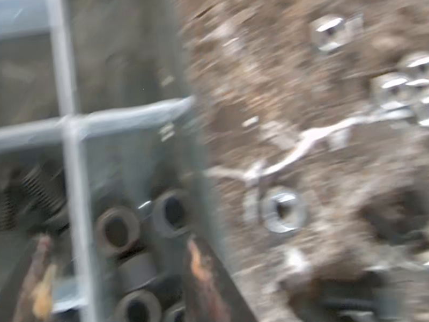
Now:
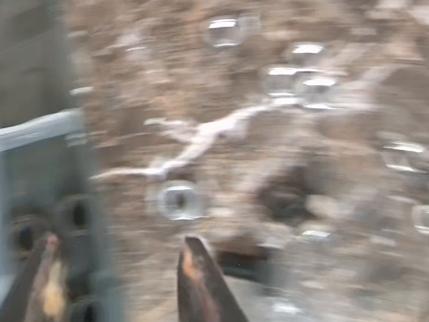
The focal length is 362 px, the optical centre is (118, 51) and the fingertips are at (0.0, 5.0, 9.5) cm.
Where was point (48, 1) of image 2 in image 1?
out of view
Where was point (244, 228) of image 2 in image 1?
[350, 247]
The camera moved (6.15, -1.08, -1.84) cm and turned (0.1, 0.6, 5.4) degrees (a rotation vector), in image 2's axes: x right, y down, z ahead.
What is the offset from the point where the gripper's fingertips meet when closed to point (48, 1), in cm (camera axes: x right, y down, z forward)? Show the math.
Match in image 1: out of view, so can't triangulate
Depth: about 28.0 cm
Right of the camera: about -5.4 cm
Down from the camera: about -3.7 cm
Offset = (right, down, depth) - fingertips = (-5.4, -3.7, 28.0) - (0.0, 5.0, 9.5) = (-5.4, -8.7, 18.5) cm
Would closing now pinch that exact spot? no
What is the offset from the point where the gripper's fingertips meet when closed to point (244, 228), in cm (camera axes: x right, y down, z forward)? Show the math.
Match in image 1: (350, 247)
Lens distortion: small
With the camera's turn undone = (350, 247) rotated by (-0.1, -0.6, -5.4) degrees = (362, 224)
Shift in x = 362 - 244 = 118 px
Pixels from centre = 362 - 118 = 244 px
Depth = (focal length * move right - pixels from centre * move ahead) / shift = (362 * 6.15 - 244 * (-1.84)) / 118 = (2226.3 - (-448.96)) / 118 = 2675.26 / 118 = 22.7 cm
Right of the camera: about 7.9 cm
Down from the camera: about 10.4 cm
Offset = (right, down, depth) - fingertips = (7.9, 10.4, 22.7) - (0.0, 5.0, 9.5) = (7.9, 5.4, 13.2) cm
Would closing now pinch that exact spot? no
